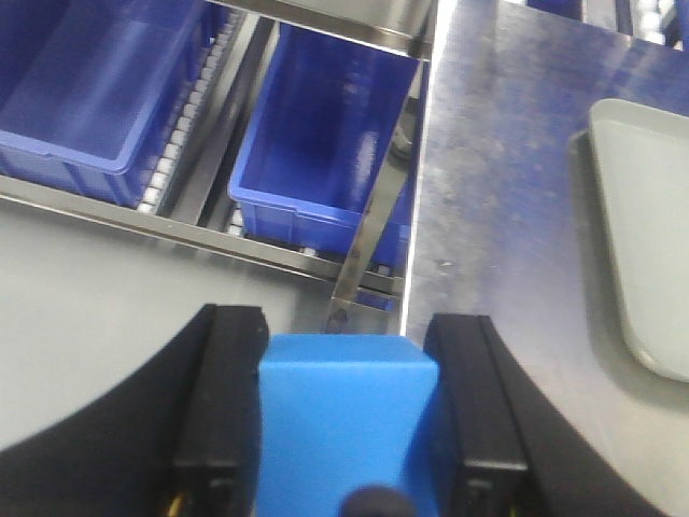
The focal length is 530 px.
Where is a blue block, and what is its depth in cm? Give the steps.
Location: (346, 430)
Endpoints: (346, 494), (349, 335)
Size in the image = sqrt((349 - 346)**2 + (494 - 335)**2) = 159 px
True size ~ 3.0 cm
Distance from the camera = focal length * true size / size in the image = 530 * 3.0 / 159 = 10.0 cm
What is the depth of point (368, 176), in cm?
102.2
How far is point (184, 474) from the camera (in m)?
0.07
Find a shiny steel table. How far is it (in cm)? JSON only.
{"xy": [506, 214], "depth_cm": 36.7}
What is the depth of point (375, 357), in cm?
10.2
